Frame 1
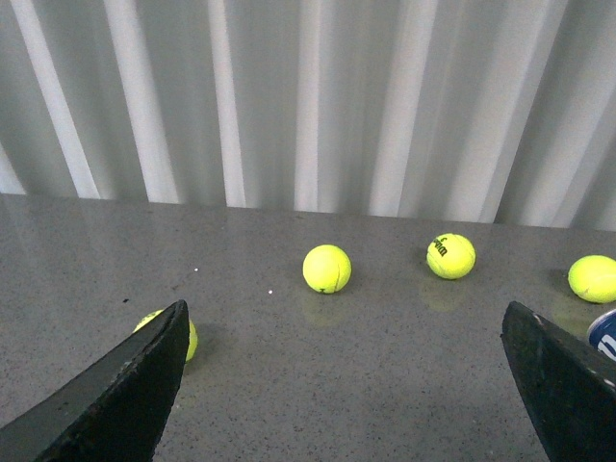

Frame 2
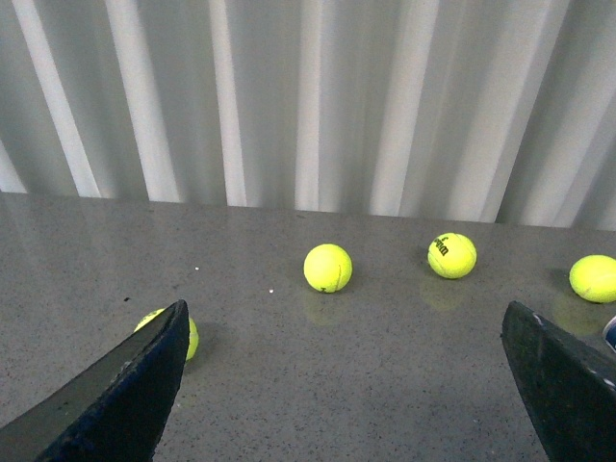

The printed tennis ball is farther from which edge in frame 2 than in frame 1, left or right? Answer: Left.
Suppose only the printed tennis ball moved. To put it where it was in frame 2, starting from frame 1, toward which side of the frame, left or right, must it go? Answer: Right.
